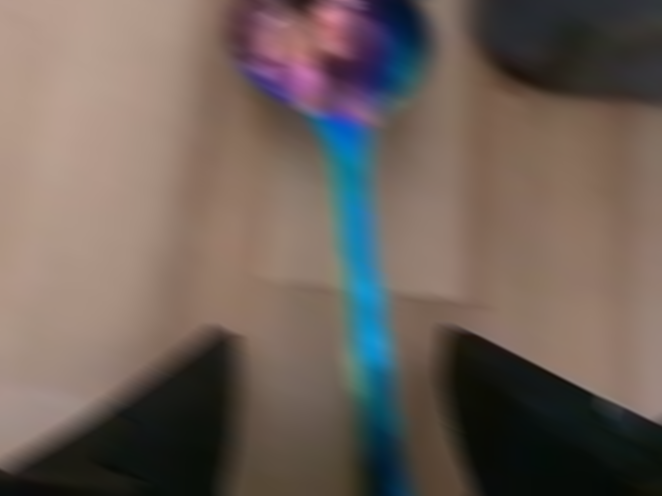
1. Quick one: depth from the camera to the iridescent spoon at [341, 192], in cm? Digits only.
12.4
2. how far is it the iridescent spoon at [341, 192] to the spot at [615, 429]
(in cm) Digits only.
7.0
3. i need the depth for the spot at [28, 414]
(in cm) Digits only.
10.4
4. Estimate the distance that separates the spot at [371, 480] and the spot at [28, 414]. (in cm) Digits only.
6.4
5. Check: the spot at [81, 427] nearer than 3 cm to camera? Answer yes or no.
no
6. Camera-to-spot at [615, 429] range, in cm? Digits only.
7.0
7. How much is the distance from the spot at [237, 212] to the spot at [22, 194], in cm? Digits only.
4.6
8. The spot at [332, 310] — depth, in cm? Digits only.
11.7
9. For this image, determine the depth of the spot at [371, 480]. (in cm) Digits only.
10.5
